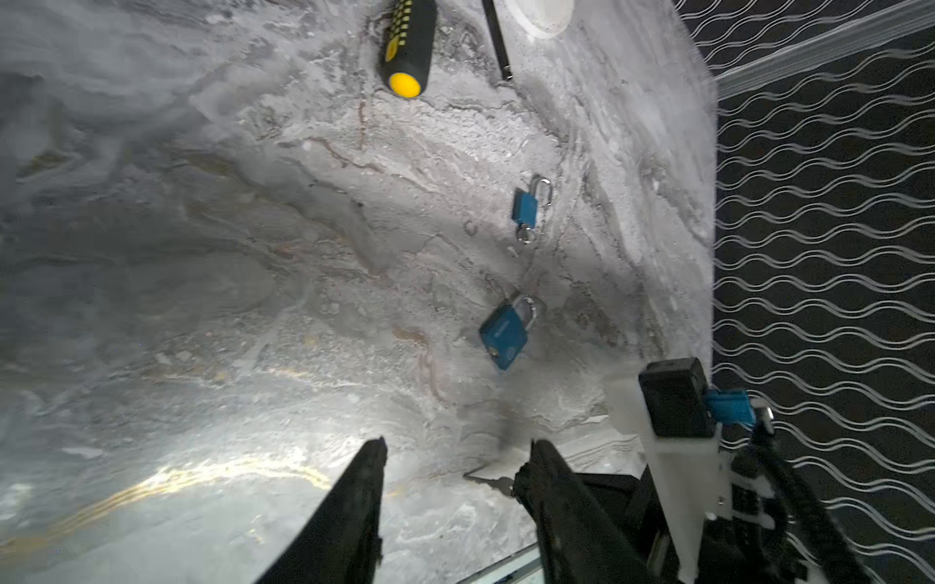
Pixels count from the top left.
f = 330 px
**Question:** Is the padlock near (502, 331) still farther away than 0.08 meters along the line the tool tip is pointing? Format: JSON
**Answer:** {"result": true}

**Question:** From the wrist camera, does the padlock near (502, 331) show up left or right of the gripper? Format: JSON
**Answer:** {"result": "right"}

